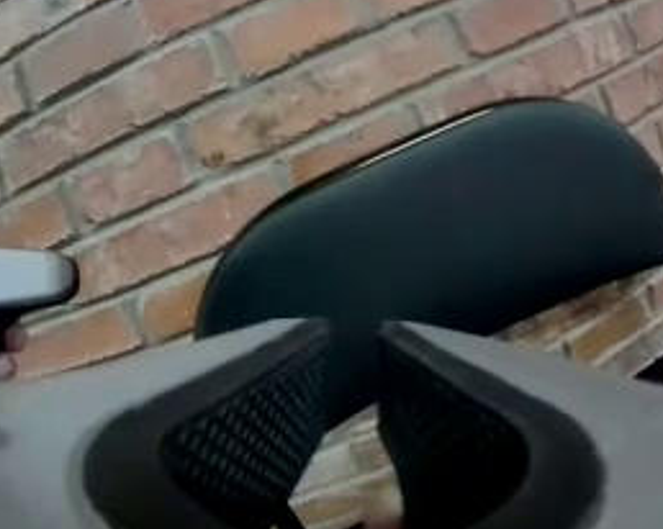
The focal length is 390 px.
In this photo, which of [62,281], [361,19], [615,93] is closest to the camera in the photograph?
[62,281]

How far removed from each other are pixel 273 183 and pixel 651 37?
0.40 metres

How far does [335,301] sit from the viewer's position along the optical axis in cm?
30.2

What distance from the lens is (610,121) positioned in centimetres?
26.9

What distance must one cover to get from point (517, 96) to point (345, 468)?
1.371 ft

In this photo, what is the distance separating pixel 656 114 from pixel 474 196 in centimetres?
24.6

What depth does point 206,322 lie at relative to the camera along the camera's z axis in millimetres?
309

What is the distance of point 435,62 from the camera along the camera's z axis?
28.1 cm

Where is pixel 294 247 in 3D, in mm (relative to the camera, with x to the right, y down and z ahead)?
(-27, -12, 293)

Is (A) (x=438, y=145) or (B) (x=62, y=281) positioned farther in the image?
(A) (x=438, y=145)

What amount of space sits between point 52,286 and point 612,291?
0.48 m

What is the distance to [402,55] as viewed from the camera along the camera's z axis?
0.28m

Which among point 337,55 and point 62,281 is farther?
point 337,55

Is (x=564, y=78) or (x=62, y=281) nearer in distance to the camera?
(x=62, y=281)

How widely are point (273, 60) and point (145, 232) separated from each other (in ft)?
0.60

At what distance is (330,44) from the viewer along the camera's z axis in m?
0.27

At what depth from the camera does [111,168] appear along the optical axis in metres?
0.30

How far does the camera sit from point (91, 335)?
363mm

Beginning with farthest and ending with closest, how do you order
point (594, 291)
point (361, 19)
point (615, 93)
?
point (594, 291)
point (615, 93)
point (361, 19)

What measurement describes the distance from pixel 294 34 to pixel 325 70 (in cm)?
3.9

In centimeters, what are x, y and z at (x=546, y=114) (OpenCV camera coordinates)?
(17.2, -11.0, 26.8)

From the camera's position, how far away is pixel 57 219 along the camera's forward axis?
319mm

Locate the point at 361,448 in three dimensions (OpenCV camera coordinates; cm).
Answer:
(2.9, 19.6, 42.6)
